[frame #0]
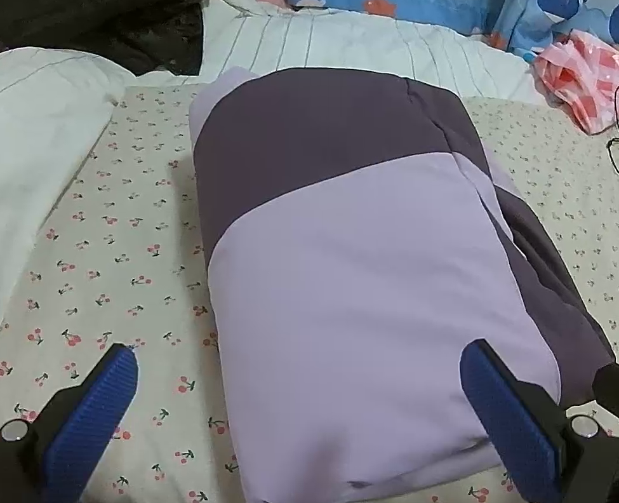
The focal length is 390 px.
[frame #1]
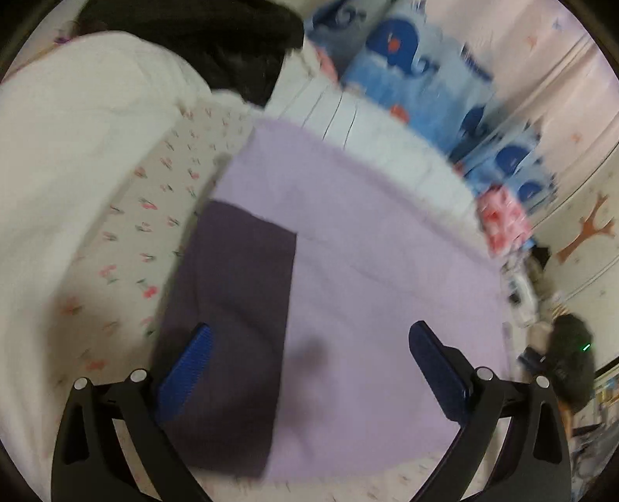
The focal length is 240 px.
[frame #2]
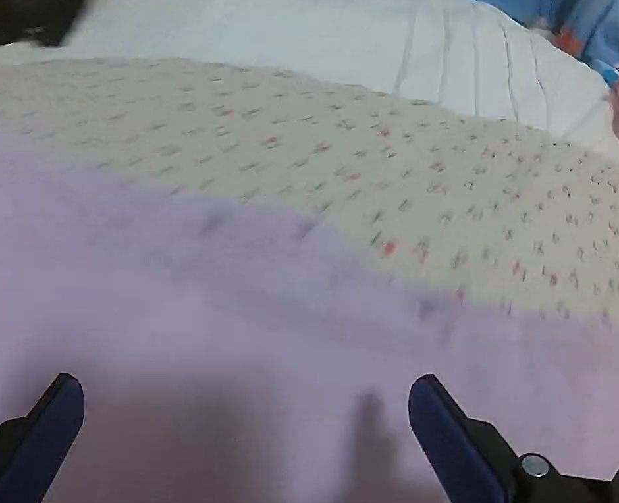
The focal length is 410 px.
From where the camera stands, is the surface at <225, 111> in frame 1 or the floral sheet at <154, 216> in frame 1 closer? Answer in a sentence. Comparing the surface at <225, 111> in frame 1 and the floral sheet at <154, 216> in frame 1, the smaller distance from the camera belongs to the floral sheet at <154, 216> in frame 1.
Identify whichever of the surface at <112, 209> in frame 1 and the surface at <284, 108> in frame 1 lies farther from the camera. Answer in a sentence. Out of the surface at <112, 209> in frame 1 and the surface at <284, 108> in frame 1, the one further from the camera is the surface at <284, 108> in frame 1.
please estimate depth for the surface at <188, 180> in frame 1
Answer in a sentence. The distance from the camera to the surface at <188, 180> in frame 1 is 25.1 centimetres.
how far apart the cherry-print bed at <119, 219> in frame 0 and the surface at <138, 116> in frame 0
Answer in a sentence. Measured in 3D, the distance from the cherry-print bed at <119, 219> in frame 0 to the surface at <138, 116> in frame 0 is 24.6 centimetres.
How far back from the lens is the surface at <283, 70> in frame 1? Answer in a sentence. The z-distance from the camera to the surface at <283, 70> in frame 1 is 49.7 centimetres.
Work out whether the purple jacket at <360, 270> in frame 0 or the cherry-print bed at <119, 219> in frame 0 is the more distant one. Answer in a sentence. Of the pair the purple jacket at <360, 270> in frame 0 and the cherry-print bed at <119, 219> in frame 0, the one farther out is the cherry-print bed.
